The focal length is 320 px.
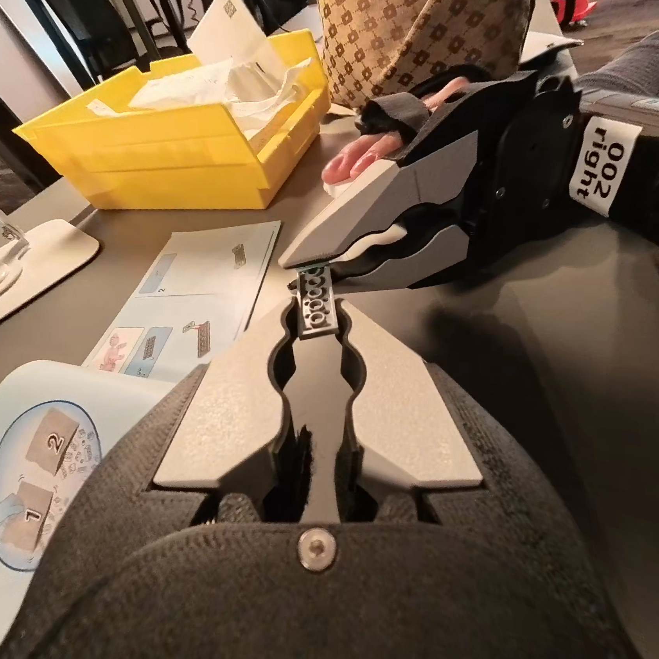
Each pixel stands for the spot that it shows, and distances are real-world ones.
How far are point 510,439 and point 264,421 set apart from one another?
58 millimetres

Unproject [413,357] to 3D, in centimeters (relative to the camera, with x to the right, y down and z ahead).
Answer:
(2.6, 0.9, 9.9)

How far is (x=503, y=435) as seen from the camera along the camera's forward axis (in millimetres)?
74

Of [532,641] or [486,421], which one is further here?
[486,421]

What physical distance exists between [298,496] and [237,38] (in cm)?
47.6

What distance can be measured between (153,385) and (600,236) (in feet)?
1.041

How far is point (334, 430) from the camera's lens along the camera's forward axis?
0.175m

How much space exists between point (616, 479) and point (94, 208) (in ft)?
1.900

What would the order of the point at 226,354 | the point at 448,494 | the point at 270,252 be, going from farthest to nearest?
the point at 270,252, the point at 226,354, the point at 448,494

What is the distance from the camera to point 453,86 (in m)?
0.175

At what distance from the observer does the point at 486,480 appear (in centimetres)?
6.5

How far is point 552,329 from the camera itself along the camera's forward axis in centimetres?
19.0

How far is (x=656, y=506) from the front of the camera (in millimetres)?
132

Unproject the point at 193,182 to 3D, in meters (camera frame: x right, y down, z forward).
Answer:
(-0.143, -0.155, 0.330)

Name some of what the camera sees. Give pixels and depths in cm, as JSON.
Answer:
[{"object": "flat grey studded plate", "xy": [316, 305], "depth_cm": 13.5}, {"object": "patterned bag", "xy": [413, 20], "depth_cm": 40.3}, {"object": "yellow bin", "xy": [173, 155], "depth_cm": 30.7}, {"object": "instruction sheet", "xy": [206, 284], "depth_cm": 27.5}, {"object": "dark table", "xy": [535, 366], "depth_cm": 17.8}, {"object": "curled booklet", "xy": [27, 467], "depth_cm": 17.0}]

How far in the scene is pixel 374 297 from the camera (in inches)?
9.14

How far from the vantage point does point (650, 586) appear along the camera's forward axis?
0.118 metres

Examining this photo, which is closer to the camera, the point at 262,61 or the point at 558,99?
the point at 558,99
